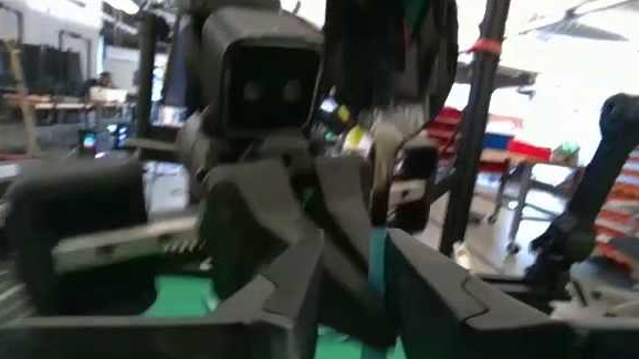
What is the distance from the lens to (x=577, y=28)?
4070 mm

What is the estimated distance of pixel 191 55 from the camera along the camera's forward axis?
211mm

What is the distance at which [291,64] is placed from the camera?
0.555 feet

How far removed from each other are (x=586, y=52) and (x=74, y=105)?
6041mm

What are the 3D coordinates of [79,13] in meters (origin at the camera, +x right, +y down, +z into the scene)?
(-2.976, -2.055, 4.477)

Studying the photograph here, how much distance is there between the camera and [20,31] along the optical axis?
394.2 cm

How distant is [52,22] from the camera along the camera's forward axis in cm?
424.4

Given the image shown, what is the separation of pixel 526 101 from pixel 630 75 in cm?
110.8

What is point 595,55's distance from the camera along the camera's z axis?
13.411ft

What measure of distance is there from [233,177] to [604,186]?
0.808 m

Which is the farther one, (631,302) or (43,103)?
(43,103)

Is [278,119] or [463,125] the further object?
[463,125]

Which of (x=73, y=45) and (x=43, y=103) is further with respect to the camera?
(x=73, y=45)

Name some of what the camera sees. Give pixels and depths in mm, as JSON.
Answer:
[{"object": "blue handle", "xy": [378, 271], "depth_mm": 111}]

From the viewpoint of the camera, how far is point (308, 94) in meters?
0.181

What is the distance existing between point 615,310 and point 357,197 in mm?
3084

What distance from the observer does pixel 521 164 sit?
3.723m

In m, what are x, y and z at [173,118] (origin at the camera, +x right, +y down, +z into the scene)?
(-0.469, -0.195, 1.158)
